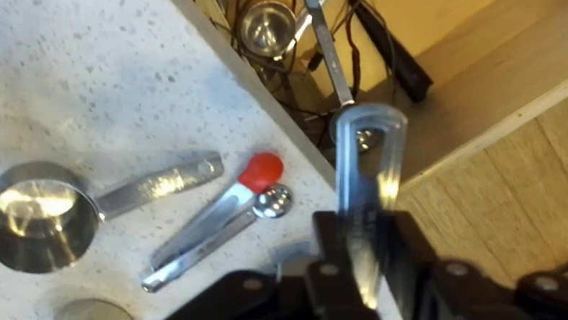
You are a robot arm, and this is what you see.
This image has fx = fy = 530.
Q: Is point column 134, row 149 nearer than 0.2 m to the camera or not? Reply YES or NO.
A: NO
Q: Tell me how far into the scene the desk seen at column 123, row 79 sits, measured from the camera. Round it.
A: Close to 0.27 m.
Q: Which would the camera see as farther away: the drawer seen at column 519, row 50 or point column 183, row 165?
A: I'd go with the drawer seen at column 519, row 50.
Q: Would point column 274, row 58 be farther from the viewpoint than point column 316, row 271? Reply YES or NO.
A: YES
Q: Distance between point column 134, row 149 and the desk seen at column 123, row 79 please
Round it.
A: Best guess: 0.04 m.
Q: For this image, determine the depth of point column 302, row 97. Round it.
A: Roughly 0.43 m.
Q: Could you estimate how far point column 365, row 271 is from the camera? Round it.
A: 0.16 m, roughly.
